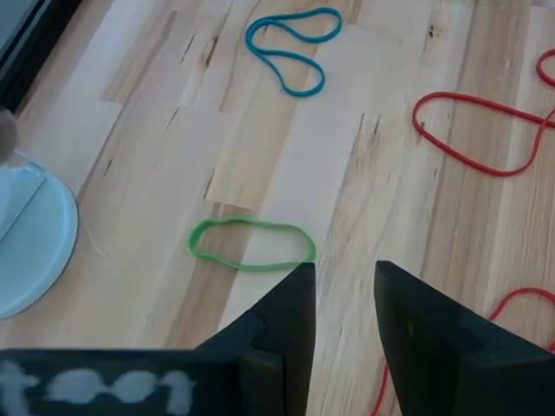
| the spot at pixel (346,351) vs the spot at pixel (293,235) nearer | spot at pixel (346,351) |
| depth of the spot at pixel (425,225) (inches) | 8.0 |
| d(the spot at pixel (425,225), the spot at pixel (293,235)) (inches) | 2.9 |
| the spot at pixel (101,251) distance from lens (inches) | 10.0 |
